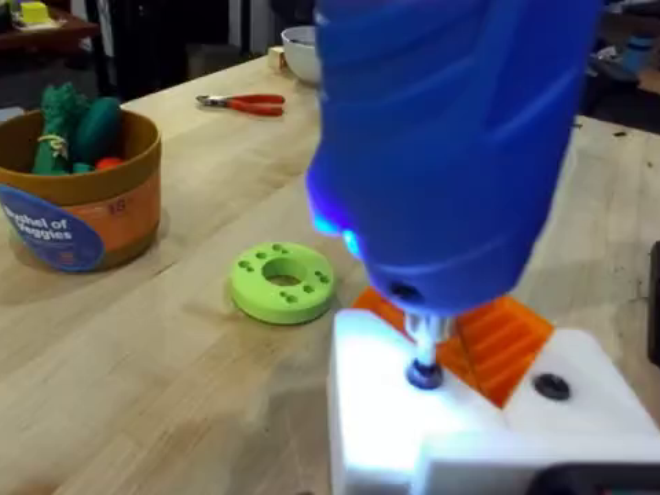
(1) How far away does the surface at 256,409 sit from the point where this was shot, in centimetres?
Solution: 32.8 centimetres
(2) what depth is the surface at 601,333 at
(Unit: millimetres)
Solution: 431 millimetres
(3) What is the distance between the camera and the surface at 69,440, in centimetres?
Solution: 29.5 centimetres
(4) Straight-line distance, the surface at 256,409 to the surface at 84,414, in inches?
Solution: 4.3 inches
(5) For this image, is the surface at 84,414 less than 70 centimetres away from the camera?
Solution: Yes
